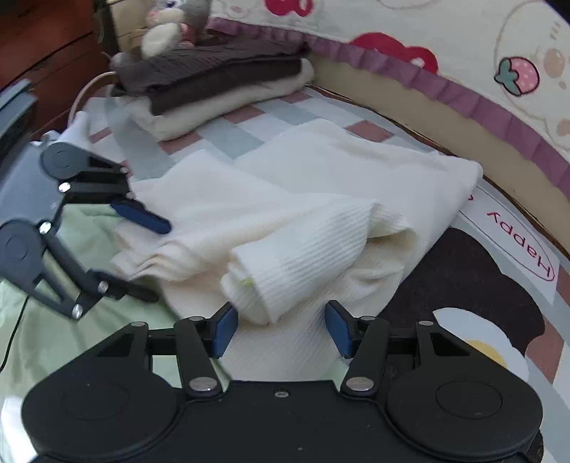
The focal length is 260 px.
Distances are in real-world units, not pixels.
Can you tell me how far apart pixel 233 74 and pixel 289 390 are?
0.458m

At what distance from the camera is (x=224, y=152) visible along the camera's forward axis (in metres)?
0.369

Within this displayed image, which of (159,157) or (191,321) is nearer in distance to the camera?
(191,321)

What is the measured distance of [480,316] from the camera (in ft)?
0.665

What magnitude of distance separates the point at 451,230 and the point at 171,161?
39.9 centimetres

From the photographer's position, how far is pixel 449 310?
0.211 meters

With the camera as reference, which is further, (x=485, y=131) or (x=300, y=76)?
(x=300, y=76)

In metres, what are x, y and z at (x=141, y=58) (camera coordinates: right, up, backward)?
(-0.375, 0.520, -0.509)

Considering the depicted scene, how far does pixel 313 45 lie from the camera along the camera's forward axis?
0.447 m

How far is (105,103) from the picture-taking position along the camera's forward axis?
520mm

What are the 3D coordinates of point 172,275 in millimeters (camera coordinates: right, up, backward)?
(-68, -16, -160)

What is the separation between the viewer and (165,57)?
353 millimetres

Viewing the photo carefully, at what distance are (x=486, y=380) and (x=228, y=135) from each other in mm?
437

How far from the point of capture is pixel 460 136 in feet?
1.097

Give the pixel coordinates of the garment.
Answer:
(320, 171)

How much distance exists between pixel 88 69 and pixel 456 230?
0.887 meters

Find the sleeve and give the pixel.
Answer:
(295, 263)

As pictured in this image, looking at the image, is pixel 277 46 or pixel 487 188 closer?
pixel 487 188

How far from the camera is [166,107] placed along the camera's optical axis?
0.335 meters
